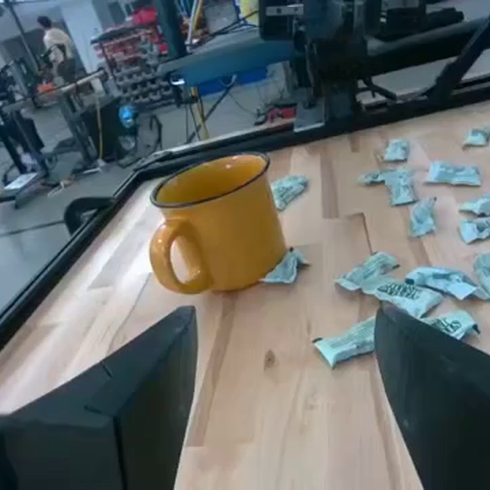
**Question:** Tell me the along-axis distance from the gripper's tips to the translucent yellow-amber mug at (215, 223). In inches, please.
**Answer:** 8.7 in

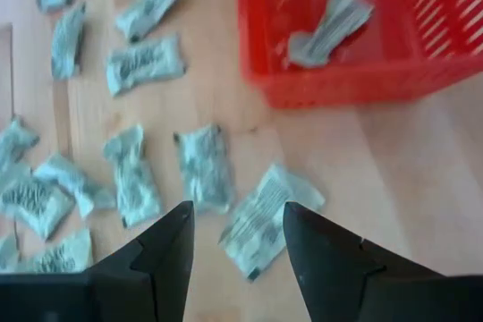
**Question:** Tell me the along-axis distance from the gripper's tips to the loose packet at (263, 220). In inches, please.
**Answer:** 1.7 in

